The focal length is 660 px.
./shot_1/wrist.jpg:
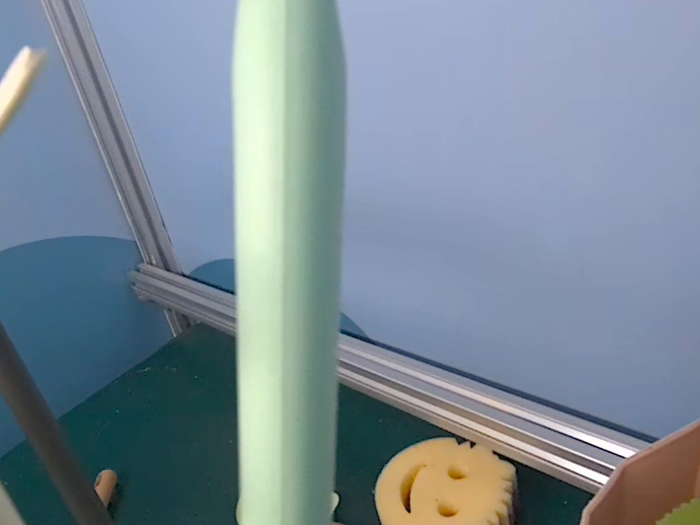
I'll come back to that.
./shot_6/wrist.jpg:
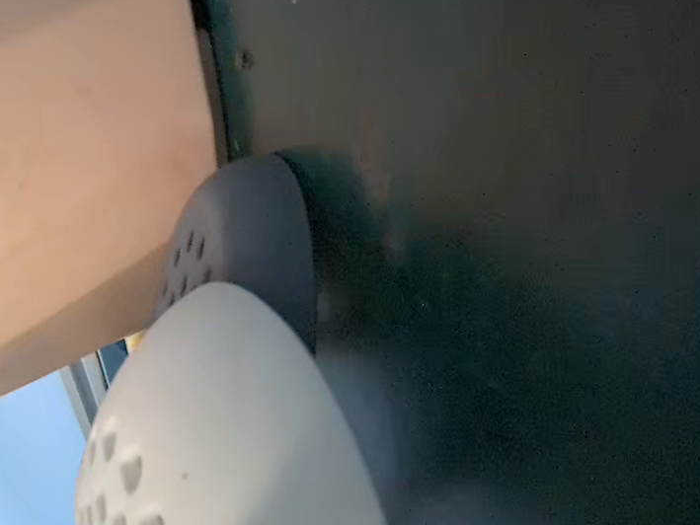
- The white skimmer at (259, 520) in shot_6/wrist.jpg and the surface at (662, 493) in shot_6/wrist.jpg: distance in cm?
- 4.6 cm.
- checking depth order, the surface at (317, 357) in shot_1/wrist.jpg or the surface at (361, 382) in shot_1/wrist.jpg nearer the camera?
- The surface at (317, 357) in shot_1/wrist.jpg.
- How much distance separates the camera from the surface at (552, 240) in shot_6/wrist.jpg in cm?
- 6.8 cm.
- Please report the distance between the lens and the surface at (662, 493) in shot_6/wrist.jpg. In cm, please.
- 6.0 cm.
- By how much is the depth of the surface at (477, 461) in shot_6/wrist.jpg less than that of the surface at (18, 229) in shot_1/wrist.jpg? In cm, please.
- 68.5 cm.
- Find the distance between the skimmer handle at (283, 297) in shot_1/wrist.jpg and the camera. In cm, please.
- 6.3 cm.
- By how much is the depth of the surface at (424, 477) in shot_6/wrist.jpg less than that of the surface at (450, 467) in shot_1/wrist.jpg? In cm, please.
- 41.4 cm.
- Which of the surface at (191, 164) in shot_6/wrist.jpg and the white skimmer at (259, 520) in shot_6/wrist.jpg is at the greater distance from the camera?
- The surface at (191, 164) in shot_6/wrist.jpg.
